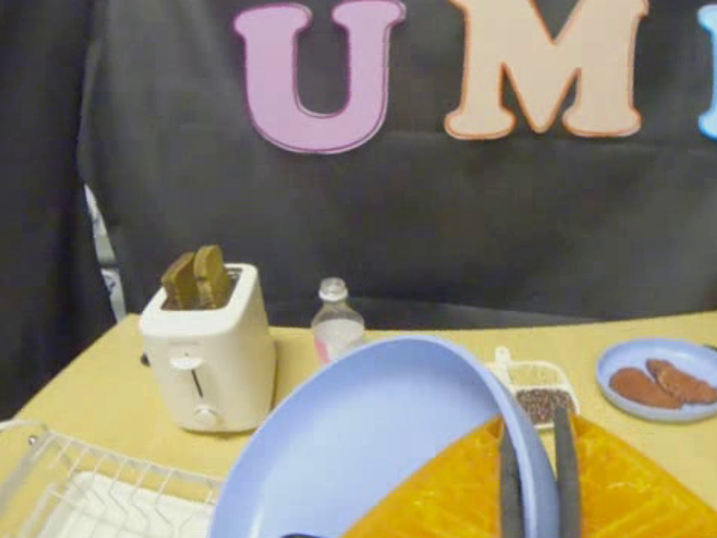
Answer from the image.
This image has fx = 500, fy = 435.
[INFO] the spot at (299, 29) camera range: 79 centimetres.
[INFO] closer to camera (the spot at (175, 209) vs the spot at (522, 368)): The spot at (522, 368).
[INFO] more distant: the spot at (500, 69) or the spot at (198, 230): The spot at (198, 230).
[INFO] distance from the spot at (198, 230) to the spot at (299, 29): 46 centimetres.
